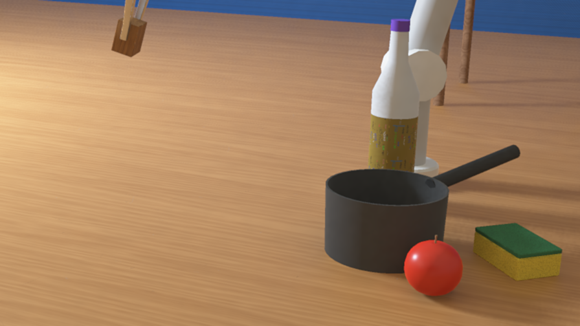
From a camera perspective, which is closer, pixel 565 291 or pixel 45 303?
pixel 45 303

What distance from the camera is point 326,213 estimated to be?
1112 mm

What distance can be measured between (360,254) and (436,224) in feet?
0.359

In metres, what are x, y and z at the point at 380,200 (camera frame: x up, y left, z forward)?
(-0.057, -0.136, 1.208)

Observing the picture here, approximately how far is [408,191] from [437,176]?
5.2 cm

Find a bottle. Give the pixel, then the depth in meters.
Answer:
(395,107), 1.271 meters

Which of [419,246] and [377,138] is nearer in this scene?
[419,246]

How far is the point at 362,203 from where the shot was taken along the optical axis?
104.5 centimetres

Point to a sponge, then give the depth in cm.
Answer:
(517,251), 104.9 cm

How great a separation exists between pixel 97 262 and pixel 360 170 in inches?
15.66

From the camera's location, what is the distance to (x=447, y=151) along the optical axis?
1.681 metres

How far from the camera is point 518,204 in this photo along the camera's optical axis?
136.1 cm

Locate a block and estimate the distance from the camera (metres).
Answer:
(133,37), 1.296 metres

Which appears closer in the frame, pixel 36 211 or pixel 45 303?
pixel 45 303

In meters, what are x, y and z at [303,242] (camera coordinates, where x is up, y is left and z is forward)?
(-0.114, -0.020, 1.163)

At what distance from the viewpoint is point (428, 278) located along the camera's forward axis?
3.185ft

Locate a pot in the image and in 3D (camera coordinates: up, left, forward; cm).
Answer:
[391, 226], at (-8.1, -13.2, 104.4)

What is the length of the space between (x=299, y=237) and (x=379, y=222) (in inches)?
6.76

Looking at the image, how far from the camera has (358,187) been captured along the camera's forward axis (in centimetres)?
119.6

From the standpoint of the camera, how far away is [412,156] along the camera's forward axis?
1.306 meters

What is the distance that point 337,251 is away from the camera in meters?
1.093
